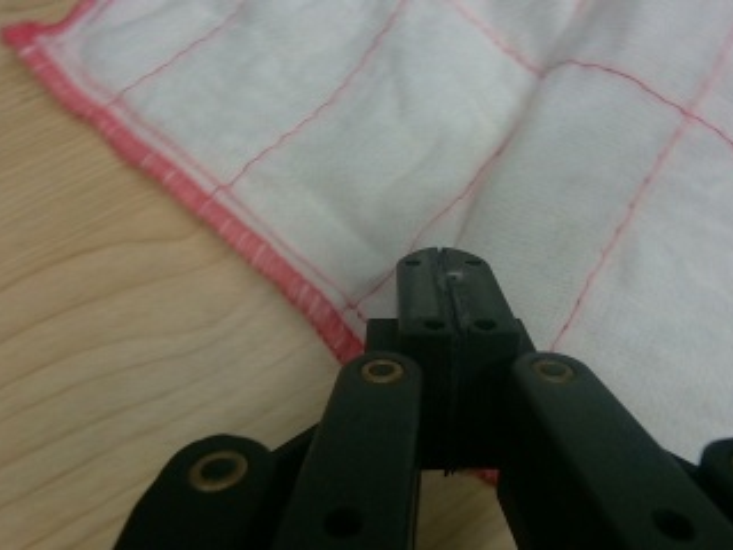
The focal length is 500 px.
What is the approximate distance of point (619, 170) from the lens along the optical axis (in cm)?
12.0

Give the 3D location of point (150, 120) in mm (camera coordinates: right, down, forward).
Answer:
(-61, -44, 144)

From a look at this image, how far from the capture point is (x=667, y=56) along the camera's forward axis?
13.0cm

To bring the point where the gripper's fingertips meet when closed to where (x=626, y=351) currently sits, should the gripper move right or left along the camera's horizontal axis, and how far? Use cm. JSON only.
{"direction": "right", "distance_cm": 4.2}

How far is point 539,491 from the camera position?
63 mm

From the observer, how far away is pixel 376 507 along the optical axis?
49 mm

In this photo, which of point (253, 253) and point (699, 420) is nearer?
point (699, 420)

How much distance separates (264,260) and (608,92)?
10.0 cm

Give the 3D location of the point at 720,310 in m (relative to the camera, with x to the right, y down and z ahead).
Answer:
(0.079, 0.008, 0.106)

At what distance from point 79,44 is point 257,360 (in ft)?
0.39

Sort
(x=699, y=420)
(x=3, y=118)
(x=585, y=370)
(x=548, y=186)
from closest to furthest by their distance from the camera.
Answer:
(x=585, y=370) < (x=699, y=420) < (x=548, y=186) < (x=3, y=118)

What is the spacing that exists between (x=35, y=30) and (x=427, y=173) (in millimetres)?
136

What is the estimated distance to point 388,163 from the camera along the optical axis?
0.13 metres

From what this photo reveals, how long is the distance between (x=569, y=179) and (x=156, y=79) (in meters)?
0.12

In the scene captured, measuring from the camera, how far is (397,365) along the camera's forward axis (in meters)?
0.07

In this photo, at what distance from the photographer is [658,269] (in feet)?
0.36

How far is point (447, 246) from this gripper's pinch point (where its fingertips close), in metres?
0.02

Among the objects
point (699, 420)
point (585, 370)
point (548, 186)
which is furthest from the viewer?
point (548, 186)

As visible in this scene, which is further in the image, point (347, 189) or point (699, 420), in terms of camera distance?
point (347, 189)

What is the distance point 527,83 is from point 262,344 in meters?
0.10

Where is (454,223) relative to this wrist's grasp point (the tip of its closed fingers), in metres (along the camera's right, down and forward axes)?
(0.006, -0.020, 0.008)

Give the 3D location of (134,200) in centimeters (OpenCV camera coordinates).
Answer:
(-6.2, -2.0, 13.5)

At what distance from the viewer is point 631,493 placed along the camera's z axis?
0.05m

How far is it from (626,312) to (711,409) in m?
0.03

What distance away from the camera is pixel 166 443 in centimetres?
11.1

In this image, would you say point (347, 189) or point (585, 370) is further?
point (347, 189)

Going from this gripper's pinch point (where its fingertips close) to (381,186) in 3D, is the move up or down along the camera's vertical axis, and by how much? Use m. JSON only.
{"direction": "up", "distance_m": 0.030}
